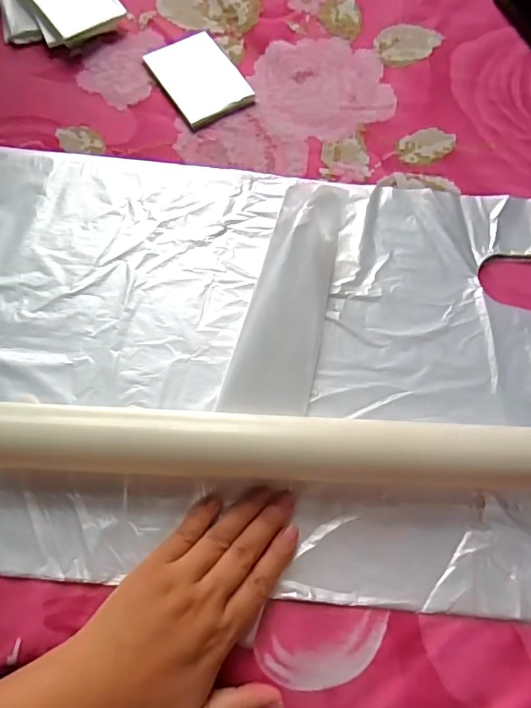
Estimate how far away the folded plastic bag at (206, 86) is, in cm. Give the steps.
Opposite edges: (172, 43), (225, 114)
Actual span ≈ 7.6 cm
Apparent span = √((225 − 172)² + (114 − 43)²) = 89 px
Focal length ≈ 500 px
Distance = focal length × actual span ÷ apparent span = 500 × 7.6 ÷ 89 = 42.7 cm
